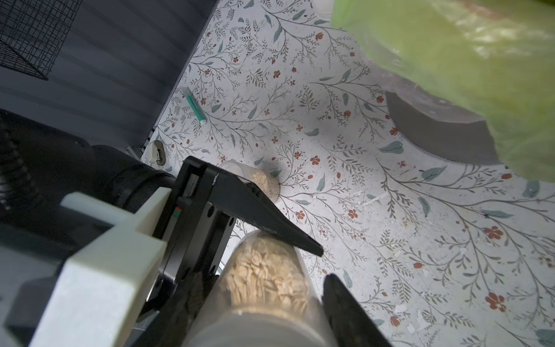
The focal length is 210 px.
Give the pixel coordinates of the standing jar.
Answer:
(263, 183)

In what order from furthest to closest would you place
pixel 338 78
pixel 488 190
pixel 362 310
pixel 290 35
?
pixel 290 35 → pixel 338 78 → pixel 488 190 → pixel 362 310

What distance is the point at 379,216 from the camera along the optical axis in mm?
340

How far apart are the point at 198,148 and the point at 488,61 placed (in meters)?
0.518

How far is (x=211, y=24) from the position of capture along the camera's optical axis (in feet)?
1.832

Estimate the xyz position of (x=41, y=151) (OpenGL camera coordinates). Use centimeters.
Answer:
(-12.9, 1.1, -10.7)

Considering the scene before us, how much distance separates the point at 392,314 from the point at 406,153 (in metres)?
0.216

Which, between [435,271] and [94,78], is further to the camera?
[94,78]

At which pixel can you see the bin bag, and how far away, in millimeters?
(464, 61), 90 millimeters

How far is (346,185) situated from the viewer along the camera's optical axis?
1.196 feet

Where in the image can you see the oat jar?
(266, 275)

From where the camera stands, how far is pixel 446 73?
104mm

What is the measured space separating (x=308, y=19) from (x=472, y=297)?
49.7 centimetres

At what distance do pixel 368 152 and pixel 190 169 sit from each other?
302mm

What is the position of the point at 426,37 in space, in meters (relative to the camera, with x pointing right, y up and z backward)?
(0.066, 0.057, -0.098)

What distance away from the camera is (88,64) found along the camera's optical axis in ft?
1.516

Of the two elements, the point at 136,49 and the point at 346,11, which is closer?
the point at 346,11

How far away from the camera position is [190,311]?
8.1 centimetres

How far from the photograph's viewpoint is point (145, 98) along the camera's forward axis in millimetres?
596

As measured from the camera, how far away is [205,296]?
0.142 metres
